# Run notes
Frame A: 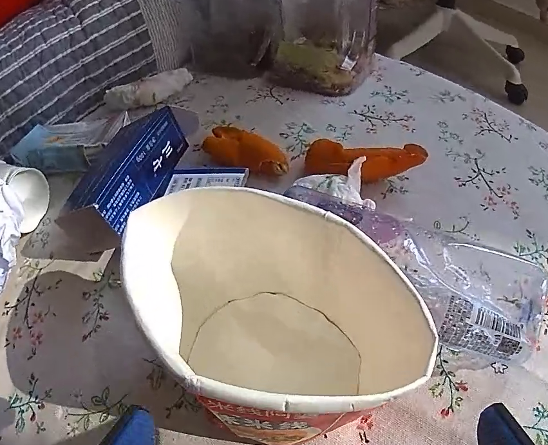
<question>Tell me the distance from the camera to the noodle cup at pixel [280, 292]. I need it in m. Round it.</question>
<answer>approximately 0.22 m</answer>
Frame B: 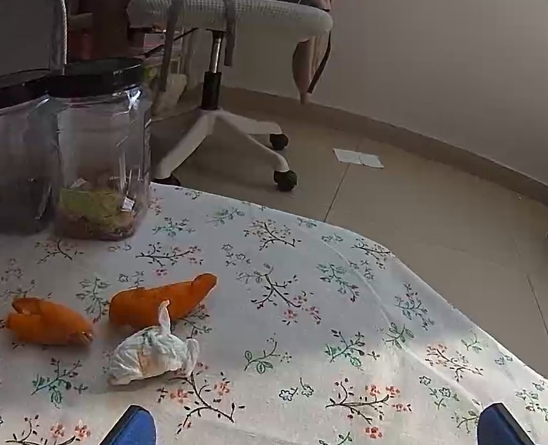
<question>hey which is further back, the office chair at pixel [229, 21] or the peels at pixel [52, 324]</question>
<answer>the office chair</answer>
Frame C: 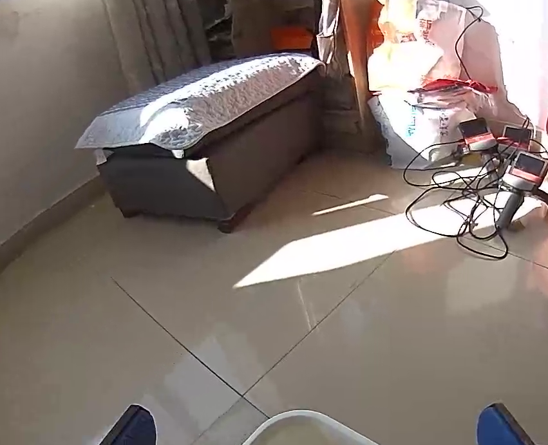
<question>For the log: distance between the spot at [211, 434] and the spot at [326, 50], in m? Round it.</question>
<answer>approximately 1.10 m</answer>
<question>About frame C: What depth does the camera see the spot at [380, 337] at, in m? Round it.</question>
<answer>approximately 0.67 m</answer>
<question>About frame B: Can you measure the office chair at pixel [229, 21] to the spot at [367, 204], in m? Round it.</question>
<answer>approximately 0.64 m</answer>
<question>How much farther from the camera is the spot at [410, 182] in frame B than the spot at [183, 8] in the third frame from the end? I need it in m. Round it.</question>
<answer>0.93 m</answer>
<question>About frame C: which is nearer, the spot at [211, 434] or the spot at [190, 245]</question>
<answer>the spot at [211, 434]</answer>
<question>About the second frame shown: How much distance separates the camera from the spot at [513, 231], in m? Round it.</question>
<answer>approximately 1.18 m</answer>
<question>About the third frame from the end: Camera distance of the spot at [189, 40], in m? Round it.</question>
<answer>approximately 0.45 m</answer>
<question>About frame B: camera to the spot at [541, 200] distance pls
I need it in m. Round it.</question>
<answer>approximately 1.54 m</answer>
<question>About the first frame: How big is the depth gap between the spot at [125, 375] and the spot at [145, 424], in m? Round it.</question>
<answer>approximately 0.11 m</answer>
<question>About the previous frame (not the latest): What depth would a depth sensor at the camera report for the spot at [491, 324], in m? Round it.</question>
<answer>approximately 0.75 m</answer>
